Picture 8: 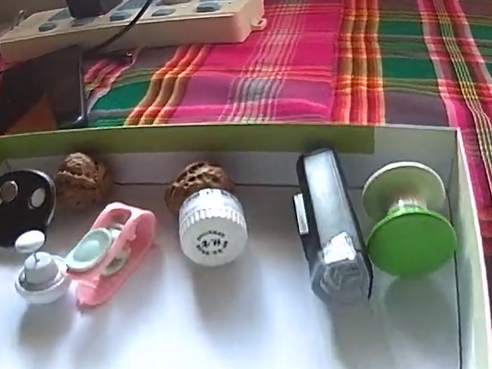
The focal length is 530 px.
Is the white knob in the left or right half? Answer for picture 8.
Left.
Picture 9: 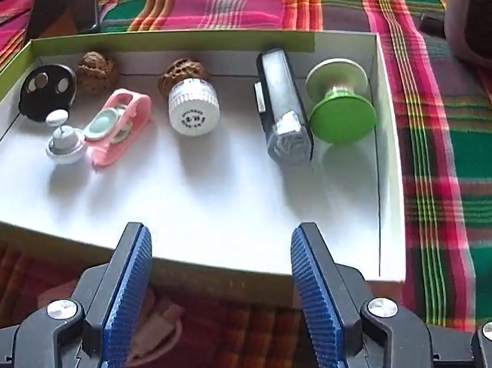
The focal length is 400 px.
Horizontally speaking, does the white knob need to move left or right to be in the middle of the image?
Right.
